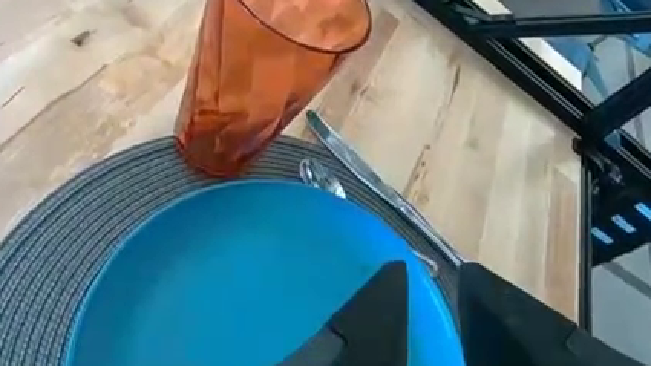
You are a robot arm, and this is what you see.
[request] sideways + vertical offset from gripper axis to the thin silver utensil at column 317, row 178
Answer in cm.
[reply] left 6.9, down 7.2
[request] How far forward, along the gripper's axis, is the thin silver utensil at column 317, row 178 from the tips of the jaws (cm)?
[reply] 30.8
